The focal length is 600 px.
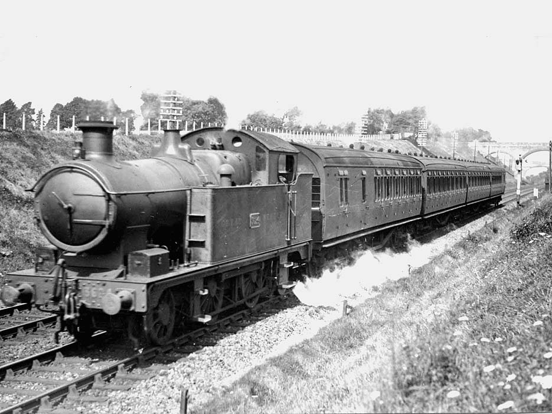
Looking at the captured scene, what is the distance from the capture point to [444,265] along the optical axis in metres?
14.7

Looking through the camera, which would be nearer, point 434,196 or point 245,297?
point 245,297

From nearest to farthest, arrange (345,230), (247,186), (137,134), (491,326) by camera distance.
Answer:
(491,326) < (247,186) < (345,230) < (137,134)

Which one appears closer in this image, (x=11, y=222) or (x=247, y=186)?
(x=247, y=186)

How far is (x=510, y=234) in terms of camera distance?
13.9 meters

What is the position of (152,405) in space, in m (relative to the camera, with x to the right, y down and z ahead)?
(-1.31, 2.09, 6.31)

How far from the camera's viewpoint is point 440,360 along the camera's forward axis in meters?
5.13

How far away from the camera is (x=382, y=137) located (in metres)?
63.4

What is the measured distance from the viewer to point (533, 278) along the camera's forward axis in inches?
289

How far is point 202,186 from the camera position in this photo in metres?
8.68

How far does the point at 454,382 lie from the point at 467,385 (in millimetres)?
210

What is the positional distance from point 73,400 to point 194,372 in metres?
1.51

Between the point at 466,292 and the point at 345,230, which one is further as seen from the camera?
the point at 345,230

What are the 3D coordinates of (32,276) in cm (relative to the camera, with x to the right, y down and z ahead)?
(-310, 88, 763)

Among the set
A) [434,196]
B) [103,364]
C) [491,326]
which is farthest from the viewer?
[434,196]

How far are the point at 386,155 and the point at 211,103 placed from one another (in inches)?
269

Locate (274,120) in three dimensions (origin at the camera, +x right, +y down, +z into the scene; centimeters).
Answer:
(-4, -253, 1758)

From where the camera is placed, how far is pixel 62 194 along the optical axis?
7.44 metres

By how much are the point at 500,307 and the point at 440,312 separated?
1.05 meters

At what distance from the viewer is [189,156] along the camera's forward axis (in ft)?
30.2

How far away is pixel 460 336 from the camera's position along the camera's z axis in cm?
584

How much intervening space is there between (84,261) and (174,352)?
1703 mm

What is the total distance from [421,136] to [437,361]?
4960 centimetres
